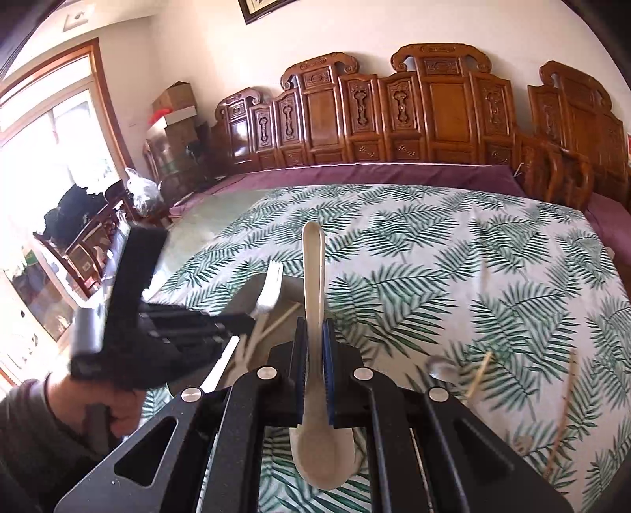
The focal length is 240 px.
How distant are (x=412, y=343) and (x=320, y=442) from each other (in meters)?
0.191

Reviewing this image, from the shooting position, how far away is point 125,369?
106 mm

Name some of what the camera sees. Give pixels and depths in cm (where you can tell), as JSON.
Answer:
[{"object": "tray", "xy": [247, 296], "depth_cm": 32.7}, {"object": "cream plastic spoon", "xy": [316, 454], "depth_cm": 9.4}, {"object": "metal spoon", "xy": [442, 367], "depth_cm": 21.8}, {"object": "fork", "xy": [270, 290]}]

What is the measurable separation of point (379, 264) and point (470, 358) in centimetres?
20.2

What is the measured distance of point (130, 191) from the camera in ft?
4.870

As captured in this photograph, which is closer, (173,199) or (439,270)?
(439,270)

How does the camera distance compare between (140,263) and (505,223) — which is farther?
(505,223)

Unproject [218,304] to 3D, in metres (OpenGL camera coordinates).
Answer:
(-0.163, -0.065, -0.389)

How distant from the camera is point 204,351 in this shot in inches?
6.06

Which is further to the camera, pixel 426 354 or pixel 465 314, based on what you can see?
pixel 465 314

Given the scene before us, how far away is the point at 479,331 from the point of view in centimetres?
23.4

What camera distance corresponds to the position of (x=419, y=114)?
0.934 metres

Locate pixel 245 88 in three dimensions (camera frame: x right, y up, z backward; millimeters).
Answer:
(-483, 1256, -1330)

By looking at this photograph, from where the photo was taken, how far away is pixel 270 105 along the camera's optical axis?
1326 mm

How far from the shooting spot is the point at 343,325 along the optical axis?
0.983 feet

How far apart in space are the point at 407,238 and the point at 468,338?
8.62 inches

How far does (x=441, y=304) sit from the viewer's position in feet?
0.910

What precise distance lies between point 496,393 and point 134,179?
7.508 ft
